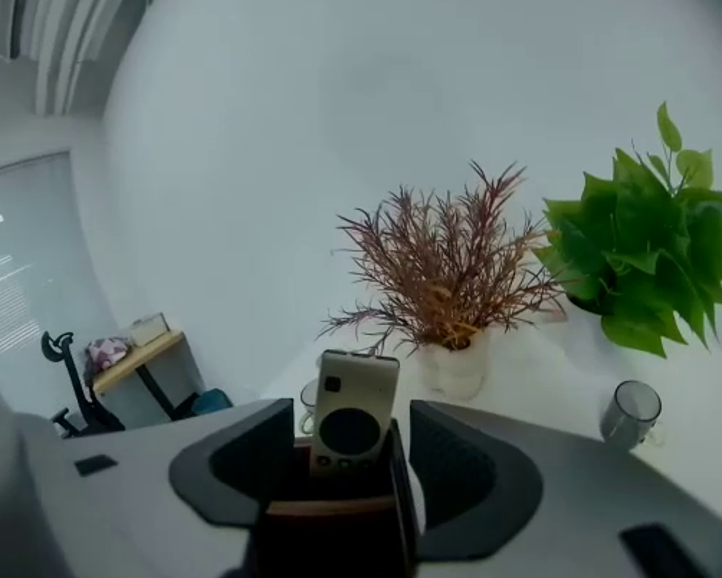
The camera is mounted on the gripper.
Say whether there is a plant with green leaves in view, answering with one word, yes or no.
Yes
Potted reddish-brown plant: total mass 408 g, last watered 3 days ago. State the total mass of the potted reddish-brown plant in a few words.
408 g
Estimate how far from the lens the point near (354, 416) is. I need it in cm. Reply in plain English.
About 8.9 cm.
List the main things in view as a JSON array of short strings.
["reddish-brown plant in a white pot", "green leafy plant", "glass mug", "pale handheld device with a round black dial", "black gripper fingers", "desk", "office chair"]
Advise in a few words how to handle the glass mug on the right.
Grip gently; glass can break.
